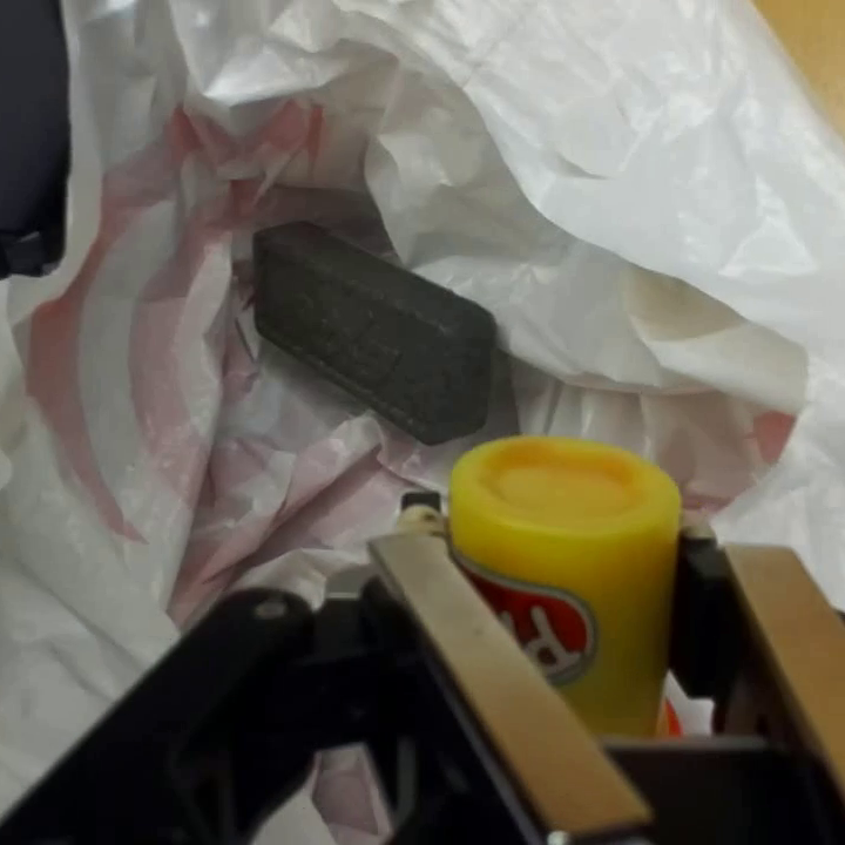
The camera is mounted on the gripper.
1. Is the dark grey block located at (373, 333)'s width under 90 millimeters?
yes
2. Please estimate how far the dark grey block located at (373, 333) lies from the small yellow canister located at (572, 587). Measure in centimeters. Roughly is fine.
Around 21 centimeters.
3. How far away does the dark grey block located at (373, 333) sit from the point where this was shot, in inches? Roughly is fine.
It's roughly 13 inches from the lens.
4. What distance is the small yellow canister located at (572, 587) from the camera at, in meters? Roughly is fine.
Around 0.13 meters.
